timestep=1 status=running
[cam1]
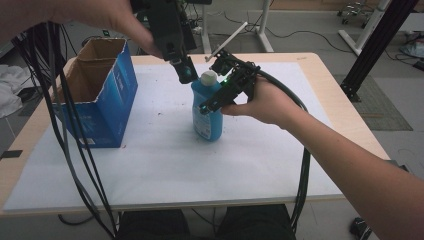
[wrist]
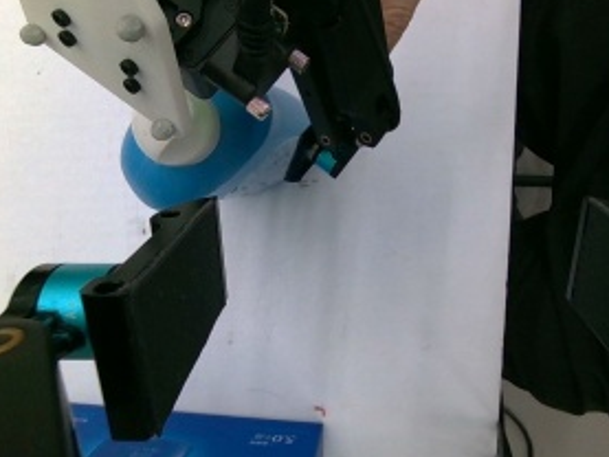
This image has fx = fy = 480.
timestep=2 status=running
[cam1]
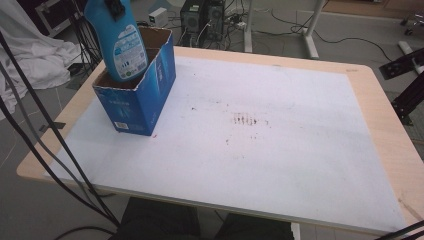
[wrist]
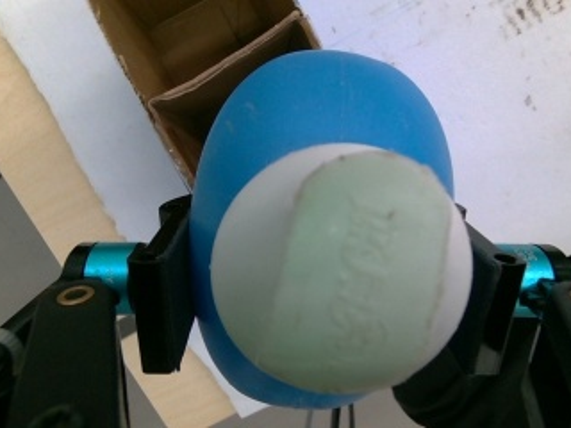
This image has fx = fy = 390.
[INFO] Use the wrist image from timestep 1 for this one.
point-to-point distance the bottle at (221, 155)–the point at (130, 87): 8 centimetres.
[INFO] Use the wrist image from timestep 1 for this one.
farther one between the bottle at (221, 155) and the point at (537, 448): The point at (537, 448).
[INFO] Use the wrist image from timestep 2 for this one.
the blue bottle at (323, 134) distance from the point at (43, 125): 40 centimetres.
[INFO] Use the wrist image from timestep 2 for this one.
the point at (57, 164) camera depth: 39 centimetres.
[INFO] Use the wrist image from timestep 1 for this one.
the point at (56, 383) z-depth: 6 centimetres.
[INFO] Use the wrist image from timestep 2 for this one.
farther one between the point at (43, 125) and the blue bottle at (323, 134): The point at (43, 125).
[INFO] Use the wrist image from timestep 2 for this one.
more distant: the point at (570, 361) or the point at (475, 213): The point at (475, 213).
